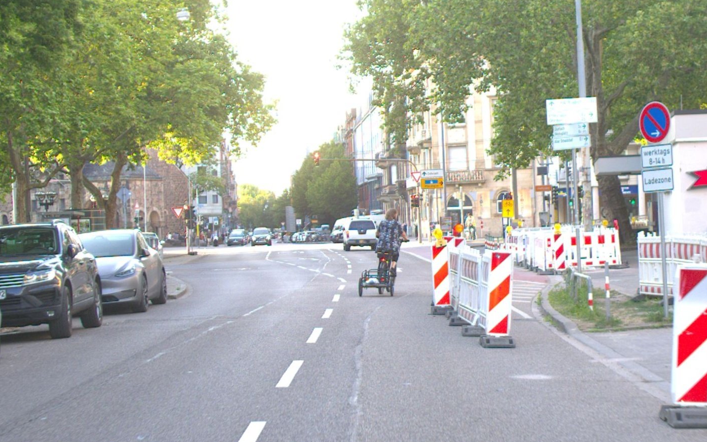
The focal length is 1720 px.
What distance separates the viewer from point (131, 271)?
31970 mm

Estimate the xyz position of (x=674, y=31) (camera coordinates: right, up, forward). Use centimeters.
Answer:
(1045, 613, 5606)

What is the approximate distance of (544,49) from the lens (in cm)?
5879

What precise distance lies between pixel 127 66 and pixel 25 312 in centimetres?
5658

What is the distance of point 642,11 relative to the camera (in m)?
65.5

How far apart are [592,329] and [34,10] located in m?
13.9

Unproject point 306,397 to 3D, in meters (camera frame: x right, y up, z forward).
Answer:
(-0.41, -1.52, 14.95)

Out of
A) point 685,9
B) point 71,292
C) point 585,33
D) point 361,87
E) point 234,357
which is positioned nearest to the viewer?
point 234,357

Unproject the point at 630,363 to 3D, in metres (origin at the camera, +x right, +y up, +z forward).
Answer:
(3.02, -1.54, 18.70)

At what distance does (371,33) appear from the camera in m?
68.5

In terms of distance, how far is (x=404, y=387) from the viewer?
15879mm

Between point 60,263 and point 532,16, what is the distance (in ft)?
119

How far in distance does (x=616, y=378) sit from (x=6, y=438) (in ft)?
22.1

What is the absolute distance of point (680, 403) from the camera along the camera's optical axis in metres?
14.5

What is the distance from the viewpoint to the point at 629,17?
213ft

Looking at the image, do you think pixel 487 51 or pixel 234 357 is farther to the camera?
pixel 487 51

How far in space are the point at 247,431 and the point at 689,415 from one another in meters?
3.29

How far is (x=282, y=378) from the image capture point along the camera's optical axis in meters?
16.7

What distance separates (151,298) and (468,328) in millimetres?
9154

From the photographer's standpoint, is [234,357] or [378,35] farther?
[378,35]

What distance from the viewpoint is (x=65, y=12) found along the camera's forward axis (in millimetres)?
31217

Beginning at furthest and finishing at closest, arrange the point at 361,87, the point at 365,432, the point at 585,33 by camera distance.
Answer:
1. the point at 361,87
2. the point at 585,33
3. the point at 365,432

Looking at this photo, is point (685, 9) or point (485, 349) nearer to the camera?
point (485, 349)
